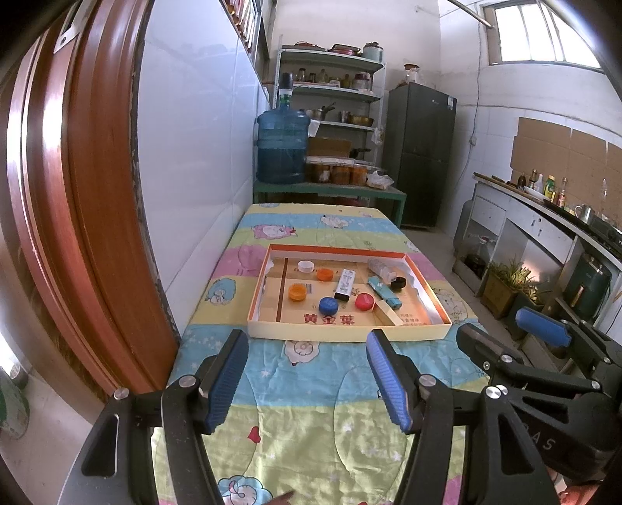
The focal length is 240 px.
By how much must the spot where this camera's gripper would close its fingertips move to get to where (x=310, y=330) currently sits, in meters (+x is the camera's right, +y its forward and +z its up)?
(0.004, 0.173, -0.043)

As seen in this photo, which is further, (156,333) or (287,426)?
(156,333)

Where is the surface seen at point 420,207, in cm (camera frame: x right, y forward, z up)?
(115.0, 218.0, 63.7)

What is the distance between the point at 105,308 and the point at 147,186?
0.433 ft

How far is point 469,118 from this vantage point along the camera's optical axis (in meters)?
1.588

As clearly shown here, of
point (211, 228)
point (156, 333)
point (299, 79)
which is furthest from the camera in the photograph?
point (299, 79)

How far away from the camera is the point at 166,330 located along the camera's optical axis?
25.8 centimetres

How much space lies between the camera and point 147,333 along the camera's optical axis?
216mm

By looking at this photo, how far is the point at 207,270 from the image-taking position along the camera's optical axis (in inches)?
16.58

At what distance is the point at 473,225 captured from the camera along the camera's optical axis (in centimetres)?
136.1

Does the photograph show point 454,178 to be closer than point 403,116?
No

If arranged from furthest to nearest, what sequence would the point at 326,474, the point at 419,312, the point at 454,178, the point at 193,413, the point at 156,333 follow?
the point at 454,178 → the point at 419,312 → the point at 156,333 → the point at 326,474 → the point at 193,413

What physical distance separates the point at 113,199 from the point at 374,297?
0.401m

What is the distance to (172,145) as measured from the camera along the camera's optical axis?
0.238 meters

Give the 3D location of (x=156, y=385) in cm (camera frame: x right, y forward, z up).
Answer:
(-18.4, 22.2, -14.1)

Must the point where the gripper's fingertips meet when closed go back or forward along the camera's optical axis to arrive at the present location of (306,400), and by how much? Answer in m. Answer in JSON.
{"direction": "forward", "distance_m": 0.109}

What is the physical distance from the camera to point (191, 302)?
1.123 ft

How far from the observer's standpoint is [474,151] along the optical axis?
1673 millimetres

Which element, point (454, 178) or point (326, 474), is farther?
point (454, 178)

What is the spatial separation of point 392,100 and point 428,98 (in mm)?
388

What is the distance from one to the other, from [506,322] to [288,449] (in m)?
1.492

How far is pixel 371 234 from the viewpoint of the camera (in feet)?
2.194

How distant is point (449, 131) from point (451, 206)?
2.617 ft

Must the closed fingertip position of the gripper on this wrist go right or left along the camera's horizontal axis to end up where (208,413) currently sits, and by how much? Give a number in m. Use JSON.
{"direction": "left", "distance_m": 0.032}

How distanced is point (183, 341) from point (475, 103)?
2743 millimetres

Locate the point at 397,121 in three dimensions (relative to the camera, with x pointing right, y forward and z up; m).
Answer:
(0.838, 1.810, 1.393)

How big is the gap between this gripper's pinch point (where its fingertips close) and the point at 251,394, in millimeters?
164
